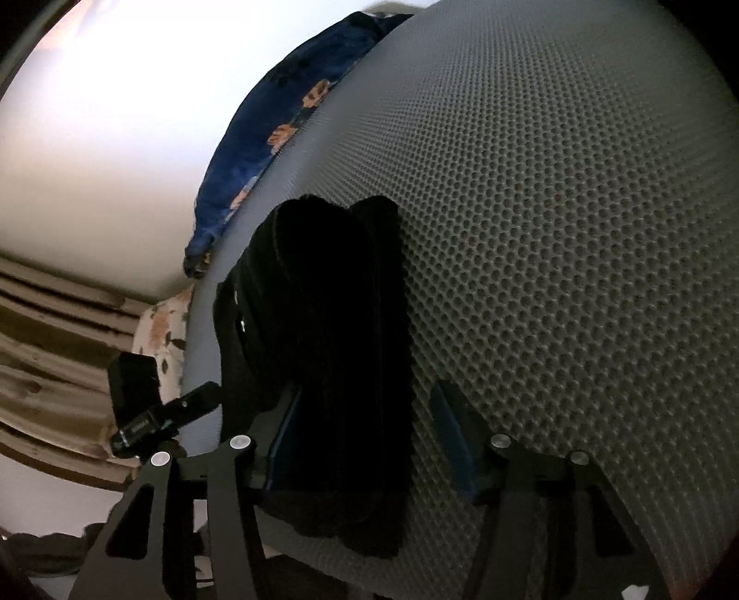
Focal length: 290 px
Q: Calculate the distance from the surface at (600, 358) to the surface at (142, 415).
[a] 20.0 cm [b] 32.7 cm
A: [b] 32.7 cm
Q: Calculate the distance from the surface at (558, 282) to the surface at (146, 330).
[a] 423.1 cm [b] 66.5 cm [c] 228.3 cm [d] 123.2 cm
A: [d] 123.2 cm
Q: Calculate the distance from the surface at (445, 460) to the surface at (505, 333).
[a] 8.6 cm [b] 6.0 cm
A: [b] 6.0 cm
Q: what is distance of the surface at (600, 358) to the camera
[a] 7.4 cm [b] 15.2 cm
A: [a] 7.4 cm
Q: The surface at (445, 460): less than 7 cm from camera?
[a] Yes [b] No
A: [b] No
